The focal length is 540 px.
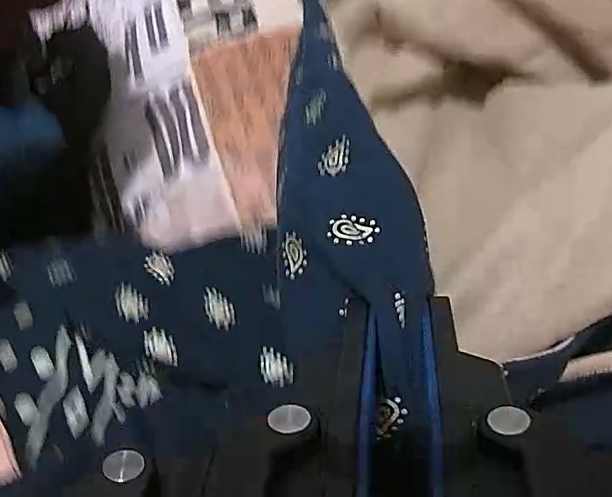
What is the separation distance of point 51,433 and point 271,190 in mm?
132

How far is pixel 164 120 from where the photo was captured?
250mm

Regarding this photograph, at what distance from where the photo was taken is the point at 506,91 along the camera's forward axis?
0.583 ft

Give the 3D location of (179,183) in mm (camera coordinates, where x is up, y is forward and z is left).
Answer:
(28, 235, 57)

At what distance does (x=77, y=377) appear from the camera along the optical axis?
0.602 ft

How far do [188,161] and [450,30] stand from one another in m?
0.126

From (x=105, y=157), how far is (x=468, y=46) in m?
0.185

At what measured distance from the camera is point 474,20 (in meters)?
0.177

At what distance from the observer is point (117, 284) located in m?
0.181

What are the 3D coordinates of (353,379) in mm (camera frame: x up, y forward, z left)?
(-22, 90, -7)

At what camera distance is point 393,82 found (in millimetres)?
187

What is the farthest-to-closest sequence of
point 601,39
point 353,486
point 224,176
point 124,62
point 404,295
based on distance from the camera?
point 124,62 > point 224,176 > point 601,39 > point 404,295 > point 353,486

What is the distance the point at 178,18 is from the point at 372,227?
210 mm

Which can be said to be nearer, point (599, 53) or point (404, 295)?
point (404, 295)

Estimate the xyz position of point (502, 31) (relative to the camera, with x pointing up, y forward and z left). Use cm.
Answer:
(7.9, 17.6, -7.0)

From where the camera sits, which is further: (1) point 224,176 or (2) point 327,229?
(1) point 224,176

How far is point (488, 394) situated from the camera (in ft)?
0.272

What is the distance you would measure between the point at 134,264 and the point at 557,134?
0.151 metres

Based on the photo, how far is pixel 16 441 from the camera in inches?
6.51

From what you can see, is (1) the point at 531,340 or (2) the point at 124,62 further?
(2) the point at 124,62

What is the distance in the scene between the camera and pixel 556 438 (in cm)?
6.9

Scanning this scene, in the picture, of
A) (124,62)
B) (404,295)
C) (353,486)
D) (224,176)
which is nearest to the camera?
(353,486)

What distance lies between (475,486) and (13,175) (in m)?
0.170
